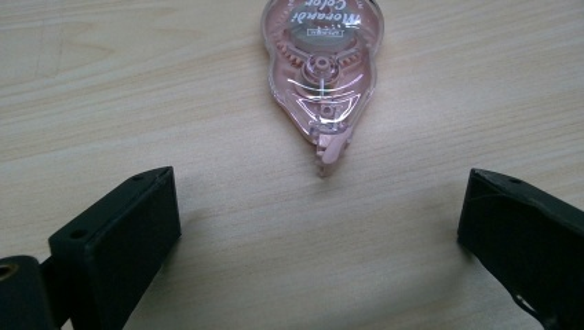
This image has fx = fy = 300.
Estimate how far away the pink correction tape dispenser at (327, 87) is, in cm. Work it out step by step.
True size ≈ 3.9 cm
Opposite edges: (270, 87), (373, 87)
Size in pixels = 373 − 270 = 103 px
Depth = focal length × true size / size in pixels = 300 × 3.9 / 103 = 11.4 cm
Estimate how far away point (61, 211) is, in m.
0.103
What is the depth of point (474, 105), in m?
0.121
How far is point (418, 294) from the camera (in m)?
0.090
